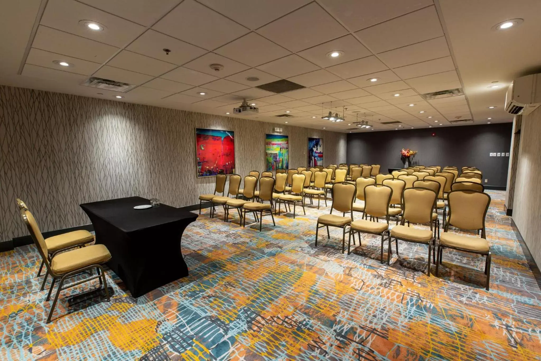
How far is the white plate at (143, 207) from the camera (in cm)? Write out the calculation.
Edge pixels: (133, 208), (152, 206)
Real size: about 29.0 cm
Size in the image = sqrt((152 - 133)^2 + (208 - 206)^2) = 19 px
Focal length: about 240 px
Depth = focal length * real size / size in the image = 240 * 29.0 / 19 = 366.3 cm
